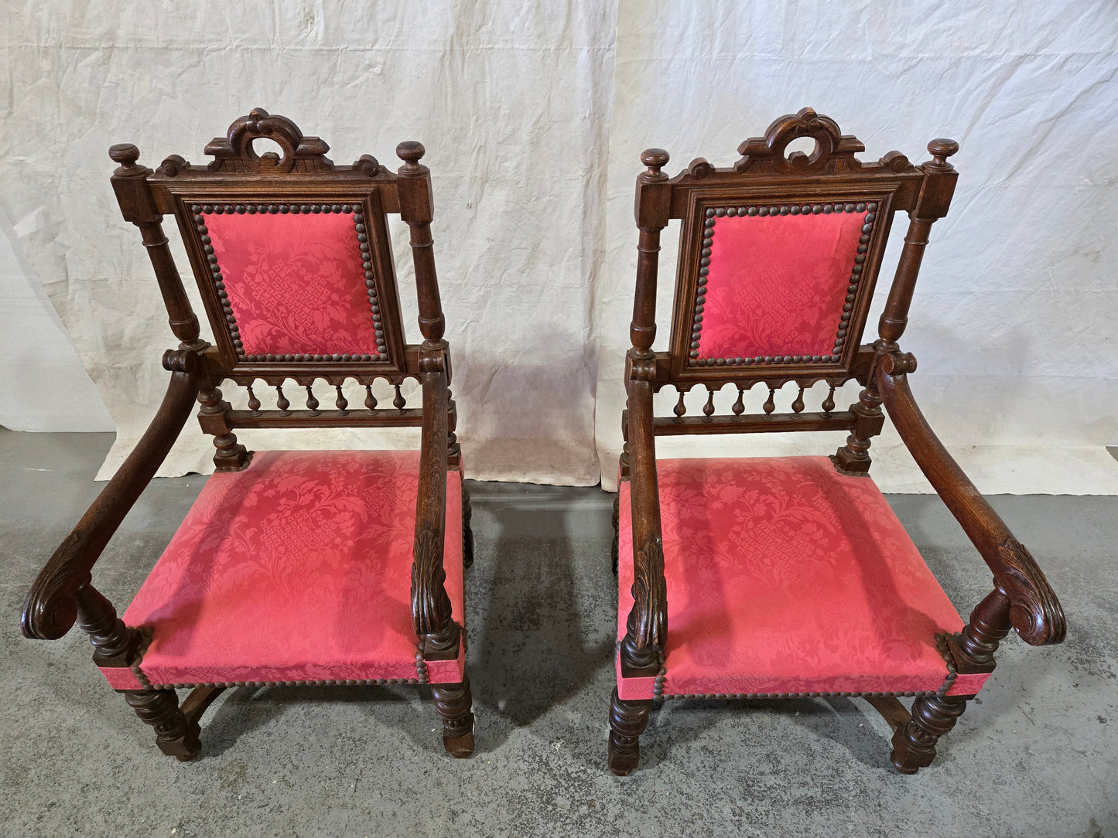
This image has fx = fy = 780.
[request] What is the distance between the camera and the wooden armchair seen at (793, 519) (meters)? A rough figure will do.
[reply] 1.28m
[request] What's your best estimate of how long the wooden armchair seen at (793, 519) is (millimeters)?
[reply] 1005mm
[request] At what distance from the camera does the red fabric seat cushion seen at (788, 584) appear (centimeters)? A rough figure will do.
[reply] 118cm
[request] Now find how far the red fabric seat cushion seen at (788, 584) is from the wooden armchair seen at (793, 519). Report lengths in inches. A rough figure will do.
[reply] 5in
